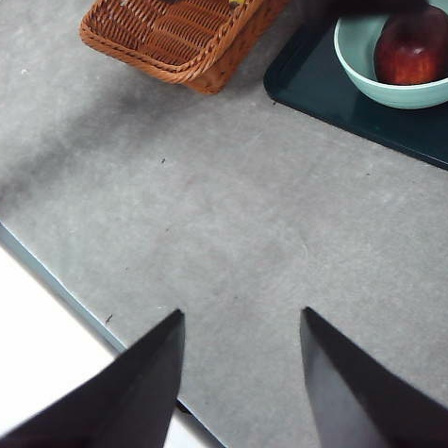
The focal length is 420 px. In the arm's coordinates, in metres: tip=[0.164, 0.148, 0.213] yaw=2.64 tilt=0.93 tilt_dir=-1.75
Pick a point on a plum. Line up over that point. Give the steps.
Plum: pixel (417, 44)
Spot straight below the gripper: (353, 396)
Gap right in the picture: about 0.079 m
Gap up in the picture: about 0.219 m
Picture right, in the arm's axes = (cos(yaw), sin(yaw)) = (cos(2.64), sin(2.64)) = (-0.877, 0.481)
Picture up, in the arm's axes = (-sin(yaw), cos(yaw)) = (-0.481, -0.877)
Move = gap right * picture right + gap up * picture up = 0.079 * (-0.877, 0.481) + 0.219 * (-0.481, -0.877) = (-0.175, -0.154) m
Target = tip + move = (0.164, 0.148) + (-0.175, -0.154) = (-0.011, -0.006) m
Distance to move = sqrt((-0.175)^2 + (-0.154)^2) = 0.233 m
Already lined up (within 0.02 m)? 0.233 >= 0.02, so no
